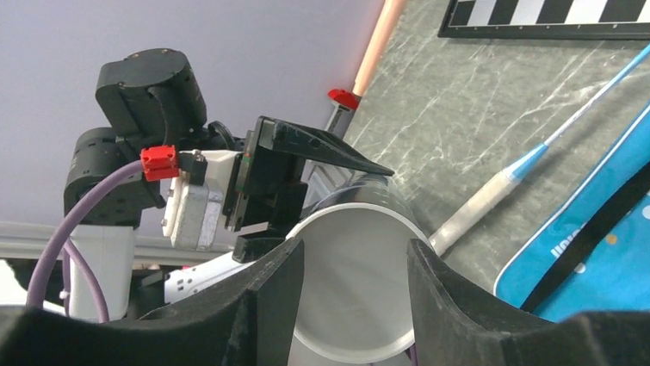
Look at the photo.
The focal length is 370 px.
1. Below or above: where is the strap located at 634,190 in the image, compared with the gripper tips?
above
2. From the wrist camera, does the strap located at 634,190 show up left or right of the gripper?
right
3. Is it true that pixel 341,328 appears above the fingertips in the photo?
no
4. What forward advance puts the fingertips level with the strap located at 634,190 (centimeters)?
13.3
